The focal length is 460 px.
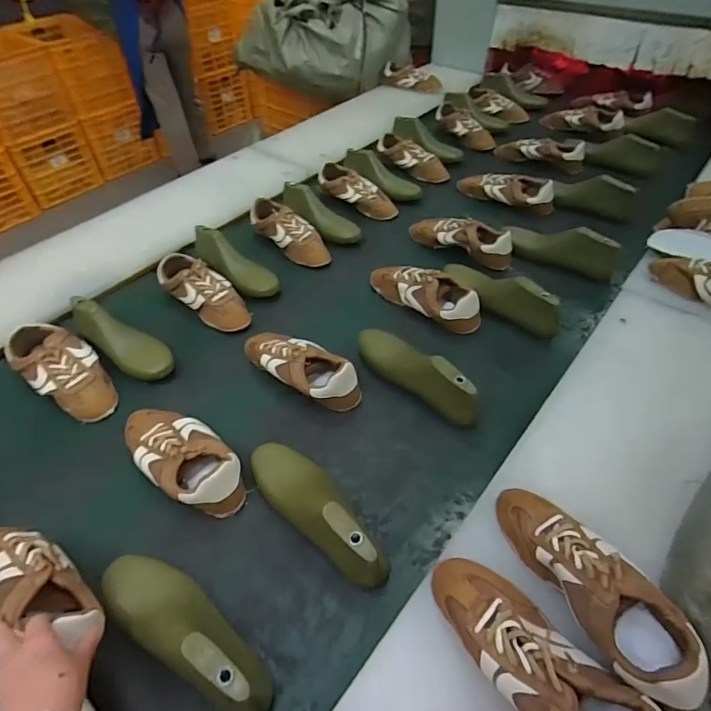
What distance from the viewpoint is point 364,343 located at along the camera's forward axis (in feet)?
2.737

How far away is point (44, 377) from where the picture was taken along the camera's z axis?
2.608 feet

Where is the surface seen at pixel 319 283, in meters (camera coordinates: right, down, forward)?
(-0.079, -0.159, 1.026)

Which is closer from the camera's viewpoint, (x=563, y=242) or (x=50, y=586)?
(x=50, y=586)

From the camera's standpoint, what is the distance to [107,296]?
962mm

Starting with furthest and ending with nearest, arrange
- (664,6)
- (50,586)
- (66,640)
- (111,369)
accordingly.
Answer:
(664,6)
(111,369)
(50,586)
(66,640)

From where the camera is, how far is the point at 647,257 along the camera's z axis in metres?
0.958

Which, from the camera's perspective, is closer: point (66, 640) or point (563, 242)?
point (66, 640)

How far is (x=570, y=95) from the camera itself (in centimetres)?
178.8

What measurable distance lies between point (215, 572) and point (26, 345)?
0.548 m

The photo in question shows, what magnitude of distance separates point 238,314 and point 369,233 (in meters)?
0.420

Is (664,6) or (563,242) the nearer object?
(563,242)

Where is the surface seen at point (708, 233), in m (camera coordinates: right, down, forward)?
(0.733, -0.254, 0.962)

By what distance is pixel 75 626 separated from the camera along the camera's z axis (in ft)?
1.520

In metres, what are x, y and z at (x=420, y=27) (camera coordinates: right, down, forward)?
(0.293, -1.467, 2.070)

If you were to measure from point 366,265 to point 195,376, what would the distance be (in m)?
0.447

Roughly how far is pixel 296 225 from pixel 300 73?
3.006 ft

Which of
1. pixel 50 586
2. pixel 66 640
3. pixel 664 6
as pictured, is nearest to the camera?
pixel 66 640

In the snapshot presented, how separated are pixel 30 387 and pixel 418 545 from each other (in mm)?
697

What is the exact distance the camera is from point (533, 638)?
0.471 meters

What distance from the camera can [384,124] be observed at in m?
1.510

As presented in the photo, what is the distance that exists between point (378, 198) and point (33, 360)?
83.8 centimetres

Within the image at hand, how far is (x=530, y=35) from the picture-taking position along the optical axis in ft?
5.440
